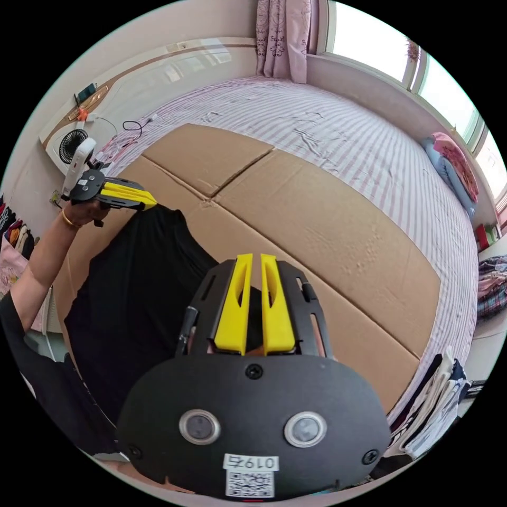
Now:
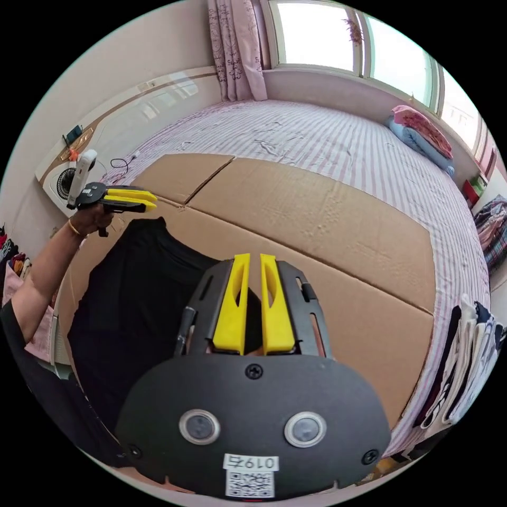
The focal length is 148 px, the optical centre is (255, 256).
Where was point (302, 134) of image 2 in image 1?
[345, 136]
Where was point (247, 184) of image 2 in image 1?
[289, 190]
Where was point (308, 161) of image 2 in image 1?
[351, 173]
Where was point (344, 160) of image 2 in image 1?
[386, 182]
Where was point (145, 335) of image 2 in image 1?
[162, 351]
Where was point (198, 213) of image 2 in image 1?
[228, 215]
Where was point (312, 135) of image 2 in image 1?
[356, 141]
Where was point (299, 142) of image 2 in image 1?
[342, 146]
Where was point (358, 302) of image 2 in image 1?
[370, 345]
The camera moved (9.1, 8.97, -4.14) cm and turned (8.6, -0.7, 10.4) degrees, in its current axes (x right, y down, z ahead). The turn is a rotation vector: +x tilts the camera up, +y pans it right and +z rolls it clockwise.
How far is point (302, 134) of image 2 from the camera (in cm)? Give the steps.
Match in image 1: (345, 136)
Lens distortion: too large to triangulate
Estimated depth ≈ 66.2 cm
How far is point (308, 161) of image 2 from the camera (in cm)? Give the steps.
Match in image 1: (351, 173)
Lens distortion: too large to triangulate
Estimated depth ≈ 52.2 cm
